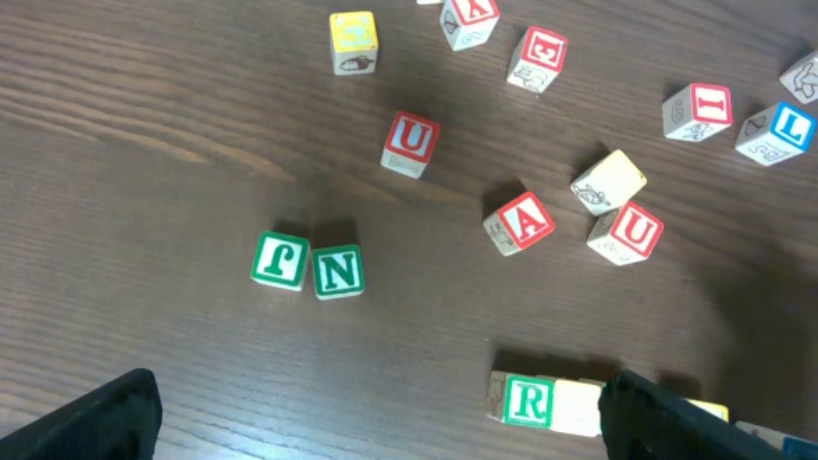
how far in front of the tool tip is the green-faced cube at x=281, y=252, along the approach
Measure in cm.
17.0 centimeters
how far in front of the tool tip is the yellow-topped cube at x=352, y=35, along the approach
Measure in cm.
26.4 centimeters
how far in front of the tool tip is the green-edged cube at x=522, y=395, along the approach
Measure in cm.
12.9 centimeters
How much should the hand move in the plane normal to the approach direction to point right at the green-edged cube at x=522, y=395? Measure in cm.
8.8 centimeters to the right and 13.1 centimeters down
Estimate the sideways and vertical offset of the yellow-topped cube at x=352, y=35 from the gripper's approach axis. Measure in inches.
0.6 inches to the left and 2.4 inches up
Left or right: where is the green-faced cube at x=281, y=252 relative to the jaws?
left
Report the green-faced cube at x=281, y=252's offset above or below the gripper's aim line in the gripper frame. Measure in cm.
5.6 centimeters down
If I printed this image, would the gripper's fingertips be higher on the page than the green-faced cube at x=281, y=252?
no
